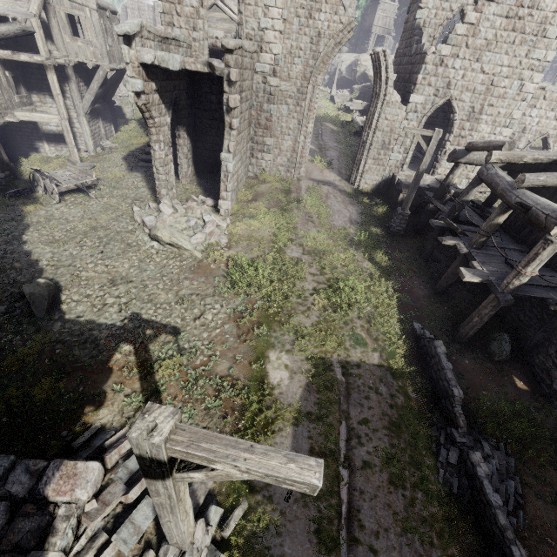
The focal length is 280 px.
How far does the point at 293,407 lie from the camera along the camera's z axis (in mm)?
7102

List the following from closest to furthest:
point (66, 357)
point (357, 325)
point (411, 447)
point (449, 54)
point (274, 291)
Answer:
1. point (411, 447)
2. point (66, 357)
3. point (357, 325)
4. point (274, 291)
5. point (449, 54)

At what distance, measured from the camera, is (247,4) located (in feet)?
42.3

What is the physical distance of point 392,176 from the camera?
16812mm

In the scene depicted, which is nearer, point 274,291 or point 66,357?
point 66,357

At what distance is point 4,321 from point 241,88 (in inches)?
480

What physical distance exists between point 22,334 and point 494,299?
45.1 feet

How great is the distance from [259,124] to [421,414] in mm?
15655

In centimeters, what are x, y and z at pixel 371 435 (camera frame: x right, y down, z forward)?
(227, 385, 683)

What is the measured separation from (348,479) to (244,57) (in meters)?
15.3

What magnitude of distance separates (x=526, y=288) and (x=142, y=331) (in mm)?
11473

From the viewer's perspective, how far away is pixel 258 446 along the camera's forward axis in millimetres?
2268

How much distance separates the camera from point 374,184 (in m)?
17.7

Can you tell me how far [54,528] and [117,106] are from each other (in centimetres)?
3539

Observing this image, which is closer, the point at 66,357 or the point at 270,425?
the point at 270,425

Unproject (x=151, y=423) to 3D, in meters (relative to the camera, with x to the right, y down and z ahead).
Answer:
(-1.00, 1.14, 2.20)

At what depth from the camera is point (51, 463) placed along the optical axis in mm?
5016

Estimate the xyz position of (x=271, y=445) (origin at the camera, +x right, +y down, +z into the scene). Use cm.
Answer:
(-15, 384, 642)

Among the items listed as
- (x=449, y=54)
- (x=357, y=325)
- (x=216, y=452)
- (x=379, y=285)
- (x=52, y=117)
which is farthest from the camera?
(x=52, y=117)

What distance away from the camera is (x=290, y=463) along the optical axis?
7.24 feet

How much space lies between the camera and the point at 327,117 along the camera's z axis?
28734 mm

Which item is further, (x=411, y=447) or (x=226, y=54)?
(x=226, y=54)

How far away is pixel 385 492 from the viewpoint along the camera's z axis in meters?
5.99
